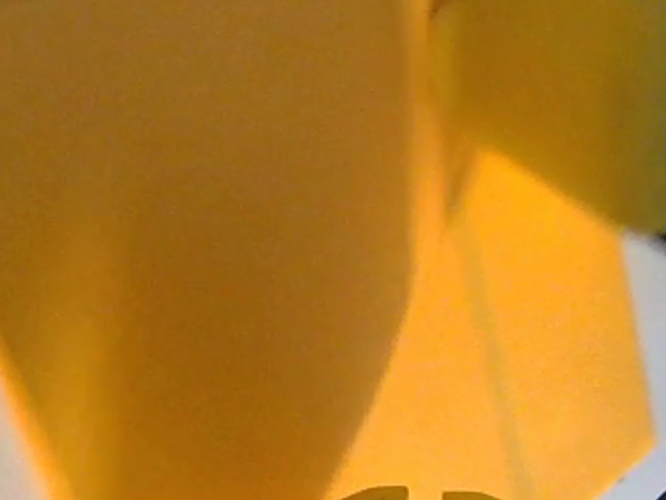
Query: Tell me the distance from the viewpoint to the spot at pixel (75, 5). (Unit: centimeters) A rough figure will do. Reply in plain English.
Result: The spot at pixel (75, 5) sits 8cm from the camera.
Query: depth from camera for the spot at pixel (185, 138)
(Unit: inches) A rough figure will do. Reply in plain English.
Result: From the lens, the spot at pixel (185, 138) is about 4in away.
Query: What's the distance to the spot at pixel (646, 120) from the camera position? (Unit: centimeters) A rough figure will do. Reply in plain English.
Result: Relative to the camera, the spot at pixel (646, 120) sits at a depth of 8cm.
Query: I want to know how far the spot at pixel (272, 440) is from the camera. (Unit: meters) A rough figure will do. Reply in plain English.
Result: Measured from the camera, the spot at pixel (272, 440) is 0.10m away.
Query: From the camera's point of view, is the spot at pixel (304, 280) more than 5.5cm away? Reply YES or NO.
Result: YES
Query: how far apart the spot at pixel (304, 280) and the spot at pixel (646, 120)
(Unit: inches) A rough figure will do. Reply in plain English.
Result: Between the spot at pixel (304, 280) and the spot at pixel (646, 120), the distance is 2in.
